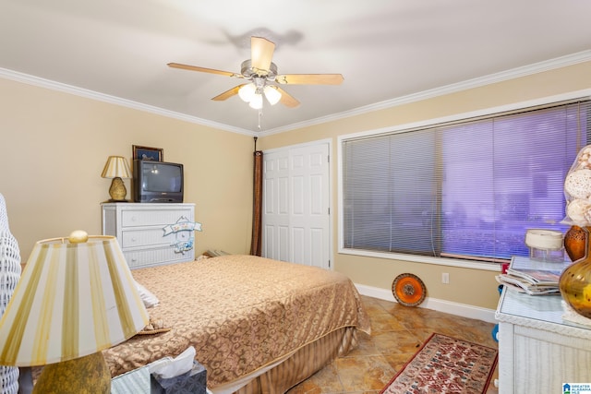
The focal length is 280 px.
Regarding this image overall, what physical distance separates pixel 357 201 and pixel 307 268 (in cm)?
160

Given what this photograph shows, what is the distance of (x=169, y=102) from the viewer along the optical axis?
3514 mm

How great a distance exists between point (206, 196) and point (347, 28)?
307 centimetres

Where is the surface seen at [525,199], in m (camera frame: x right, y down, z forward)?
(2.22, 0.03, 2.71)

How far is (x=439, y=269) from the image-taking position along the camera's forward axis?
320 centimetres

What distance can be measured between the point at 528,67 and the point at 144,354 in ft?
12.1

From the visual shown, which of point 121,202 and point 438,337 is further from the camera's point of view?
point 121,202

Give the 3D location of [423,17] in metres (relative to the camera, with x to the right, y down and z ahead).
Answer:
(0.88, -1.24, 1.94)

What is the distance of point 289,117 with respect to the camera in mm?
4125

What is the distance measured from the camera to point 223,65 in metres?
2.54

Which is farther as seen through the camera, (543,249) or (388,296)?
(388,296)

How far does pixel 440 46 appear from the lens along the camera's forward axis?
2.30 m

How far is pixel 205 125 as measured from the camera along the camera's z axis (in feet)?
14.0

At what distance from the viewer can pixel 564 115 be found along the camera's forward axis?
2.55 metres

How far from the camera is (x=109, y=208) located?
3.17m

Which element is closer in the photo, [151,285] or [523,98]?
[151,285]

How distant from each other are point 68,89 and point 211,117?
1637 mm

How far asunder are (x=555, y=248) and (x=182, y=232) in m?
3.60

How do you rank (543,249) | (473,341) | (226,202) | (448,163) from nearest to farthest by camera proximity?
(543,249) → (473,341) → (448,163) → (226,202)

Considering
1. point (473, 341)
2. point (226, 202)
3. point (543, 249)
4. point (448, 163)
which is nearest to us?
point (543, 249)

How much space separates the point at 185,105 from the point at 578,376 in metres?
3.96

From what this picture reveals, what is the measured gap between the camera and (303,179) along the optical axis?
439cm

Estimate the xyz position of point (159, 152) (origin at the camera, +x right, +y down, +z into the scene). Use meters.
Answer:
(-1.81, -0.59, 3.74)
